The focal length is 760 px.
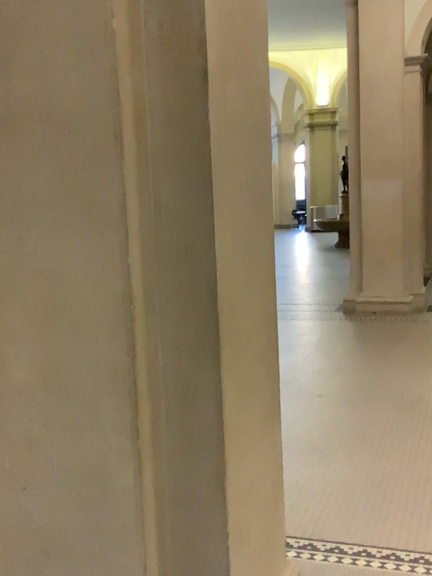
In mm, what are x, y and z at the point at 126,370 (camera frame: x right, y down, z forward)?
(-240, 221, 2042)

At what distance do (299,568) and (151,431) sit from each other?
4.79 feet

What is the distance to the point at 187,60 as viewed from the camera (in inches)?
79.4

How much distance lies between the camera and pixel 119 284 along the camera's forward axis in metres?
2.00

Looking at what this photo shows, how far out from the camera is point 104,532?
208 cm

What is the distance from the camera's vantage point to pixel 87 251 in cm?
197

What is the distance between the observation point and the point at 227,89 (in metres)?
2.26

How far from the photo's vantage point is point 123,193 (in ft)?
6.58

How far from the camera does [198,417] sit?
2.13 meters

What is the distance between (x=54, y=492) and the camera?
2115mm

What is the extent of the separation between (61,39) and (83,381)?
885 mm

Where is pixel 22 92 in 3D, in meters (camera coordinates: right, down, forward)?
(-0.51, -0.51, 1.97)

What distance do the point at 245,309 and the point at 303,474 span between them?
2.18 meters

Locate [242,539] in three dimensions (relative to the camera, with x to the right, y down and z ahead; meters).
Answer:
(0.08, 0.78, 2.37)

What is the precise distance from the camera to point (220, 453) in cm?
219
